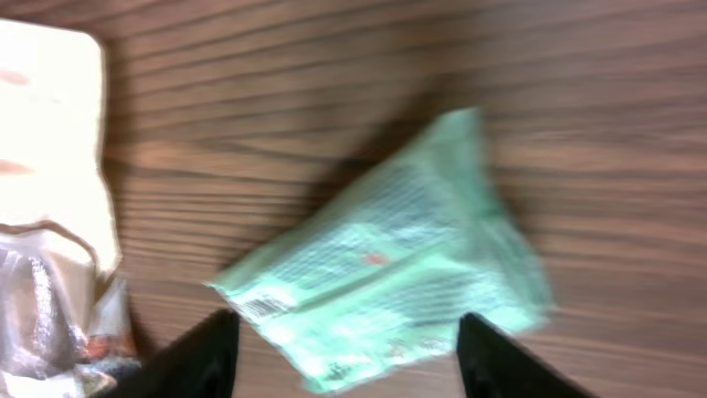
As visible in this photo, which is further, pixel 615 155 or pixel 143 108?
pixel 143 108

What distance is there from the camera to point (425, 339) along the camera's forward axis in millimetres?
134

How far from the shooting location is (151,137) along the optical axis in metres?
0.14

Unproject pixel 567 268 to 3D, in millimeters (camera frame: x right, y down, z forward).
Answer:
(82, 27, 134)

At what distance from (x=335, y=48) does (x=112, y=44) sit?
3.33 inches

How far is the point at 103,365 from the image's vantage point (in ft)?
0.59

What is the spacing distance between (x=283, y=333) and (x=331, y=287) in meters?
0.04

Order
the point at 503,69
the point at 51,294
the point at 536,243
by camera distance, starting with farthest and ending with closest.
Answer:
1. the point at 51,294
2. the point at 536,243
3. the point at 503,69

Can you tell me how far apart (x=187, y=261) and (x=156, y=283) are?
0.03 meters

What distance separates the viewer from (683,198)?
0.380ft

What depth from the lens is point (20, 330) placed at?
0.525 feet

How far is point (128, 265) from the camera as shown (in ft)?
0.59

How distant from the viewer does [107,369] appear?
7.08 inches

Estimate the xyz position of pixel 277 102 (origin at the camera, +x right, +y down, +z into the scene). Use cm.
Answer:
(-2.6, -3.4, 12.8)

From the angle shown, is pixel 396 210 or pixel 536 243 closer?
pixel 396 210

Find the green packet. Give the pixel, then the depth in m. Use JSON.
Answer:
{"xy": [386, 265], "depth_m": 0.122}

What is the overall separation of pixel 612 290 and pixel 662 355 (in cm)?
3.9

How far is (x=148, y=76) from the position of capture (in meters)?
0.13
